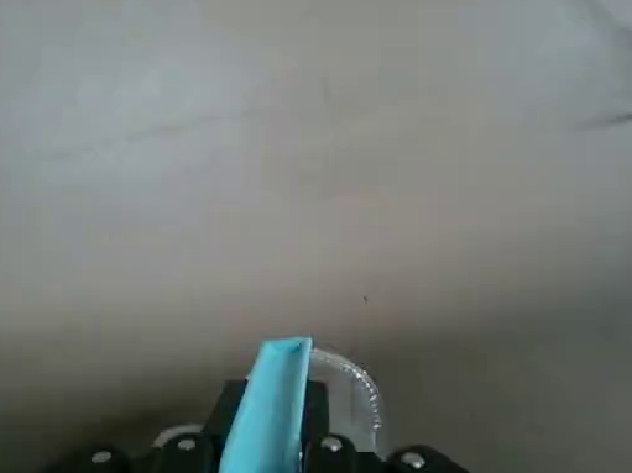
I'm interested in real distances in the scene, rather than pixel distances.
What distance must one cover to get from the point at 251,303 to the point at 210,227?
7.4 cm

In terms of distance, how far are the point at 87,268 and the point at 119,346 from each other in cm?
7.4

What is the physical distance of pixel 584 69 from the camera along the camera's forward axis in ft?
1.380

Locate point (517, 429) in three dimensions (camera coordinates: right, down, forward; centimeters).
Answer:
(17.7, 17.0, 42.0)

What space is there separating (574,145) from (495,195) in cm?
8.1

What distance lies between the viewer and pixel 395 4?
418 mm

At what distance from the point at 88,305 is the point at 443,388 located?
1.049ft

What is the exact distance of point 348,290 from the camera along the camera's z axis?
417mm

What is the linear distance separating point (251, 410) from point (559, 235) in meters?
0.379

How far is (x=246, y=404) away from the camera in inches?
4.84

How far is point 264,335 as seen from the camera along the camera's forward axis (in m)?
0.416

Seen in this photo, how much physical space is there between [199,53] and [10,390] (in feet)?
1.120

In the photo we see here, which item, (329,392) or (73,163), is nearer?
(329,392)

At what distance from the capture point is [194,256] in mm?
414

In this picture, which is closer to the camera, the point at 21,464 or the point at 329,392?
the point at 329,392

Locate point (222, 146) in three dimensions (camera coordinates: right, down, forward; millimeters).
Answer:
(-81, -78, 415)

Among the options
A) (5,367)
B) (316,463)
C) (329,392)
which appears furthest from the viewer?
(5,367)

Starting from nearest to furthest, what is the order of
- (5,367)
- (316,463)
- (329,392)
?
(316,463), (329,392), (5,367)

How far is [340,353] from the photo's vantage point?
0.416 metres

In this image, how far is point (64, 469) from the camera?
0.316 ft

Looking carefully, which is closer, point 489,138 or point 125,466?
point 125,466

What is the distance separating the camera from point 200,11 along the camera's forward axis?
1.360 feet

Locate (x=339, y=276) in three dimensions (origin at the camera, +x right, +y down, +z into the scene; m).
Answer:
(0.020, 0.035, 0.417)
